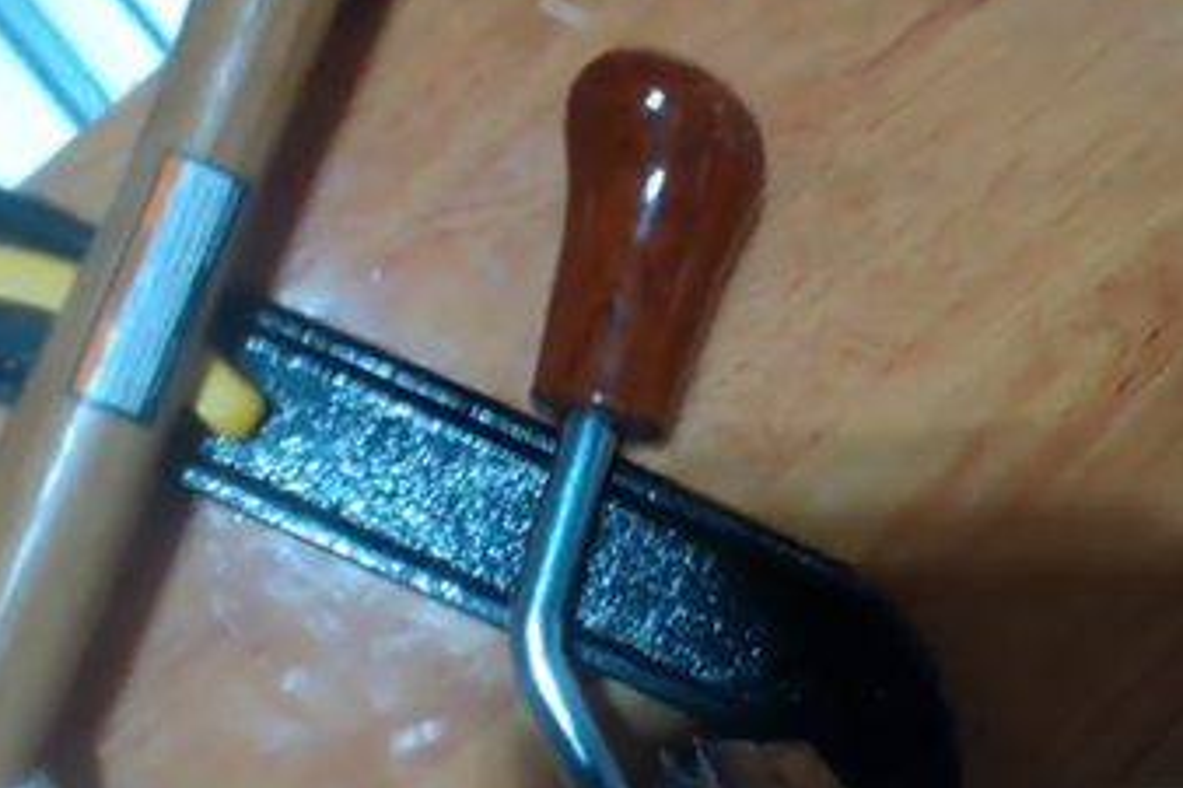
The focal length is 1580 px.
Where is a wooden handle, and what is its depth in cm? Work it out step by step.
Position in the image: (666, 145)
Edge pixels: (629, 436), (675, 60)
Span in the image = sqrt((675 - 629)^2 + (436 - 60)^2) = 379 px
Actual span: about 7.6 cm
Depth = focal length * actual span / span in the image = 1580 * 7.6 / 379 = 31.7 cm
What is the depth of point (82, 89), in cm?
37.2
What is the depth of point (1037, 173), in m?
0.363
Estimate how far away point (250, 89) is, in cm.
32.6
